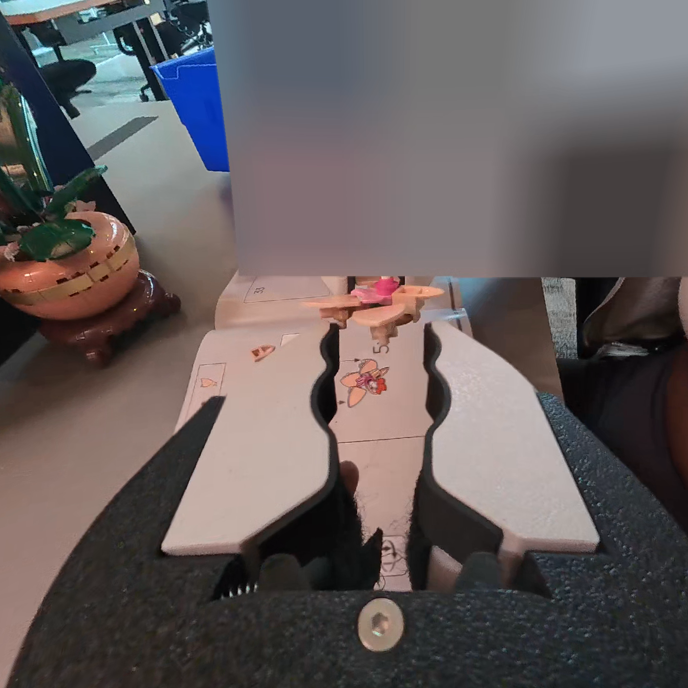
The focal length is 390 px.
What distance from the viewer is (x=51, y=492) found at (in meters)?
0.220

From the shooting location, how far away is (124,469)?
0.222m

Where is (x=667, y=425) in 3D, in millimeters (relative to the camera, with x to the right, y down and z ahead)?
(203, 51, 225)

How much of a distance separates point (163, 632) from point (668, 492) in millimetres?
263

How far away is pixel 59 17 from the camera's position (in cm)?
199.2

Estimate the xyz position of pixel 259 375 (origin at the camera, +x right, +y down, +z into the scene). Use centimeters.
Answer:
(-2.1, 0.8, 10.4)

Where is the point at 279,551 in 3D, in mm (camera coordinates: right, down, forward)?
(-10, 35, 67)

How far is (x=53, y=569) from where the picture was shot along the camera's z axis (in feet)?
0.627

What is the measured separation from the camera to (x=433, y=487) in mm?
70

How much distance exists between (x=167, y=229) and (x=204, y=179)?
11.3 cm

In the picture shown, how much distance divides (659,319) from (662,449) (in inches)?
4.45

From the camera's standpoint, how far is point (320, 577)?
16.5cm

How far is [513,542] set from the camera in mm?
60

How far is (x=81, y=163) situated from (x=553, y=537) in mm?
426

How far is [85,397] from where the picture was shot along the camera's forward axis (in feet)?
0.873

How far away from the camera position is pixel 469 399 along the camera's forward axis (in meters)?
0.089
